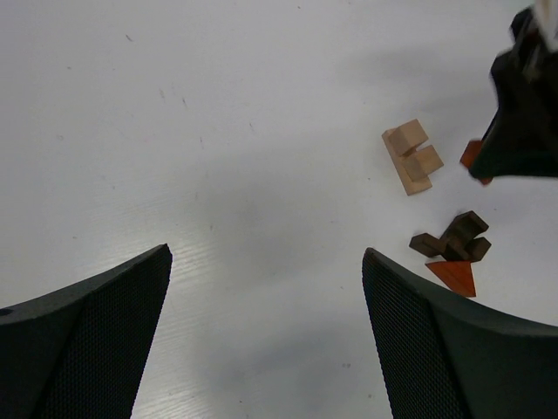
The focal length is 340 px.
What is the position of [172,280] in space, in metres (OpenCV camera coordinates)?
(-0.111, 0.072, 0.358)

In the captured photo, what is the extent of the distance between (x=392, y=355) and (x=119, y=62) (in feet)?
1.446

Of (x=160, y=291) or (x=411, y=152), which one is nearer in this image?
(x=160, y=291)

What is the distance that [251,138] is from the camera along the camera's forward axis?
417mm

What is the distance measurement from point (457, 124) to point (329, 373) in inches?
14.88

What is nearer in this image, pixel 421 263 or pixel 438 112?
pixel 421 263

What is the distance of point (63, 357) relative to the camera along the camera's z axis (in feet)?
0.252

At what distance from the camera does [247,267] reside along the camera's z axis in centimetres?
37.7

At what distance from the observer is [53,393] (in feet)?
0.244

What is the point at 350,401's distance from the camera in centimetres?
36.2

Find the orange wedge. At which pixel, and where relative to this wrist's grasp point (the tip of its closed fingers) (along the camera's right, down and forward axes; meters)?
[453, 277], offset (0.211, 0.059, 0.246)

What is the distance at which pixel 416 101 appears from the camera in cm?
47.9

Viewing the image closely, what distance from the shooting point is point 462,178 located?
18.17 inches

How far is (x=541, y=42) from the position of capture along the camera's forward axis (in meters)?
0.204

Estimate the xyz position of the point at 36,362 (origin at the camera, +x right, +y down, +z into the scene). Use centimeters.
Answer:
(-4.9, 3.1, 6.8)

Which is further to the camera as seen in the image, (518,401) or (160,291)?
(160,291)

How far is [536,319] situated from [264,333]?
349 mm

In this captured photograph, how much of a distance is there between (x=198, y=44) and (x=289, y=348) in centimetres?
38.5
